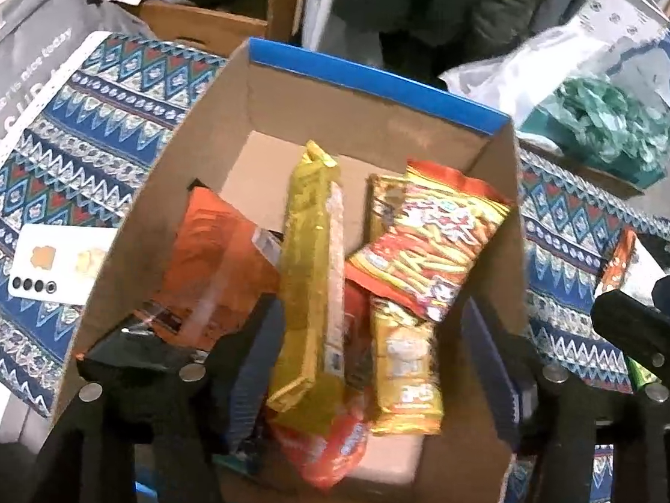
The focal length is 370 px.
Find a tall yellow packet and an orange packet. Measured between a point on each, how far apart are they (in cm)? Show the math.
Tall yellow packet: pixel (305, 392), depth ~ 17.3 cm
Orange packet: pixel (419, 267), depth ~ 22.8 cm
Offset across the image ~ 8.7 cm
Depth offset = 22.8 - 17.3 = 5.5 cm
Total distance = sqrt(offset across the image**2 + depth offset**2) = sqrt(8.7**2 + 5.5**2) = 10.3 cm
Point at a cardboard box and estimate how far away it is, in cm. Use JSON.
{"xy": [278, 96], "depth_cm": 31.4}
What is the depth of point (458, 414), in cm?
21.2
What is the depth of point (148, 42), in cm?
36.2
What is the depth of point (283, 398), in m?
0.16
